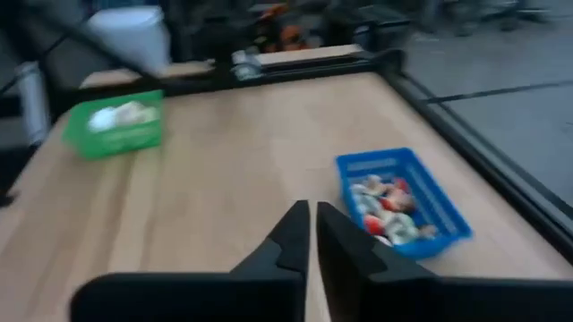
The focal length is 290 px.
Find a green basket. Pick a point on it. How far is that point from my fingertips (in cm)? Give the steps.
Where the fingertips would meet: pixel (316, 211), depth ≈ 10.9 cm
Green basket: pixel (124, 139), depth ≈ 49.2 cm
Ahead = object depth − fingertip depth = 49.2 − 10.9 = 38.3 cm
Right of the fingertips ≈ -29.2 cm
Down from the fingertips ≈ -5.8 cm
Total distance = √(ahead² + right² + down²) = √(38.3² + (-29.2)² + (-5.8)²) = 48.5 cm
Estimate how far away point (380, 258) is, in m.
0.07
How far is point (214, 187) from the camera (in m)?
0.44
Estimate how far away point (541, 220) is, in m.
0.37
